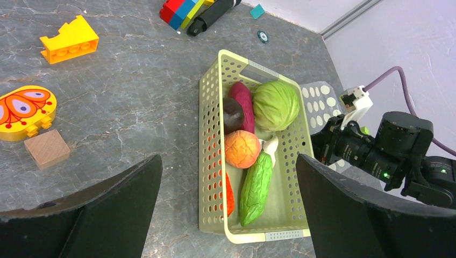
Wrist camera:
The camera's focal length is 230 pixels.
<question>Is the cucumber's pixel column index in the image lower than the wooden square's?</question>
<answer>no</answer>
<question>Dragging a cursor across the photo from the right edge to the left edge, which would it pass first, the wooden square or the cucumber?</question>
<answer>the cucumber</answer>
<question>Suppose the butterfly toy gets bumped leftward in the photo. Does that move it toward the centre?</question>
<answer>no</answer>
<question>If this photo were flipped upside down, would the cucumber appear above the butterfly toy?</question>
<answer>yes</answer>
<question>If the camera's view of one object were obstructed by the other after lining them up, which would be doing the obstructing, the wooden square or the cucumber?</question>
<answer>the wooden square</answer>
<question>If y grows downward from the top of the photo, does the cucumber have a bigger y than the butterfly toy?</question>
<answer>yes</answer>
